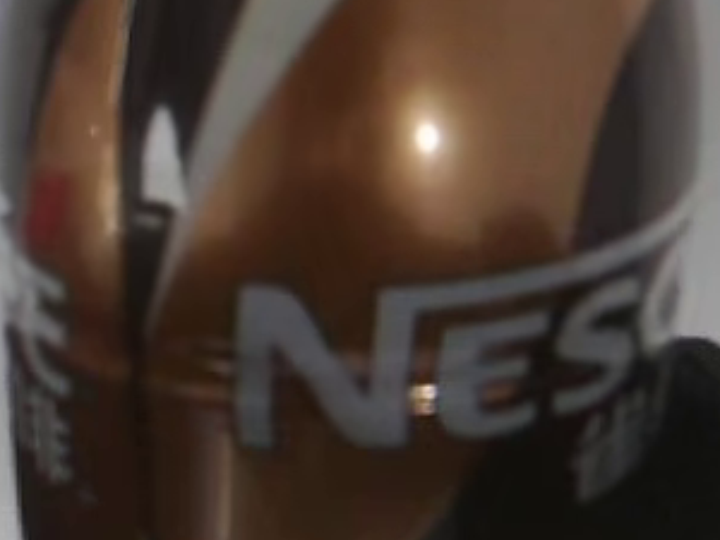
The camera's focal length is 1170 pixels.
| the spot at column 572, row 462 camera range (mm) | 85 |
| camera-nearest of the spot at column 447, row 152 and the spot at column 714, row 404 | spot at column 447, row 152 |
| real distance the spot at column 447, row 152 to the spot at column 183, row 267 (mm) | 18 |
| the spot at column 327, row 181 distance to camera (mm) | 72 |
